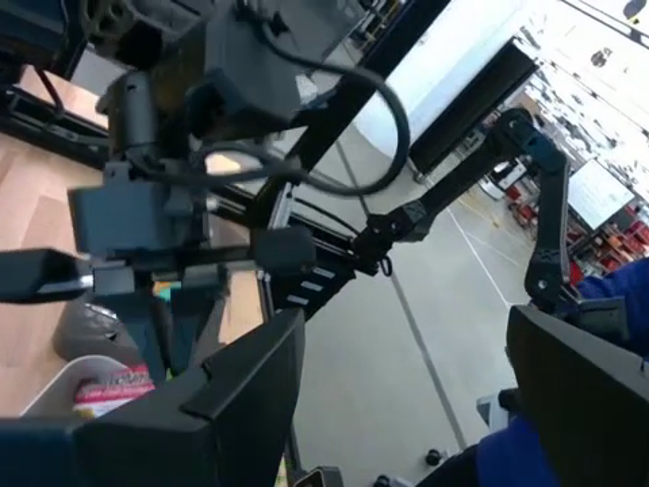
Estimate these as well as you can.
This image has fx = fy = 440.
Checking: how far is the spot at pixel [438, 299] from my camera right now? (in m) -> The camera is 3.005 m from the spot at pixel [438, 299].
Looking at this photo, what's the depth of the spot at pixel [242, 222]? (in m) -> I'd estimate 0.712 m.
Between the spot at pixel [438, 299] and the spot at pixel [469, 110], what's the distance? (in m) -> 1.952 m or so.
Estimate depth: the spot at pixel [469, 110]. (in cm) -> The depth is 393.8 cm.
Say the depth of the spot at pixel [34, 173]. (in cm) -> It's roughly 53.2 cm from the lens.
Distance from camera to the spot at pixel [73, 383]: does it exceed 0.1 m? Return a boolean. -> True
